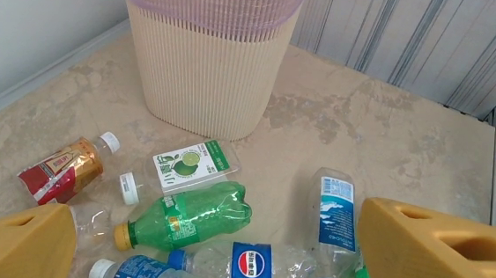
(1) how far away is the white cap at [107, 136] from the camera in this shot
Measure in centimeters. Just the number.
Solution: 48.1
(2) How far left or right should I steer the arm to line up with the green bottle at [180, 220] in centimeters?
Solution: left: 3.7
(3) In the wrist-mounted camera's picture, how far above or below the tool's aim does the label at [252, 259] appear in centimeters?
Solution: down: 24.2
(4) What about the bin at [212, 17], within 10 centimeters of the jaw tips? True or false?
Solution: False.
(5) On the wrist camera, does the arm need to shift up or down to be pointed dead at the green bottle at [180, 220]?
Solution: down
(6) Operator question: is the white cap at [107, 136] to the gripper's left in this view? True or false?
Solution: True.
(7) How far does the arm still need to advance before the fingertips are even with the label at [252, 259] in centimeters? Just the number.
Solution: 17.2
(8) Project the fingertip-to-green bottle at [180, 220] vector onto the approach axis: how long is it in centimeters? Just the number.
Solution: 21.3
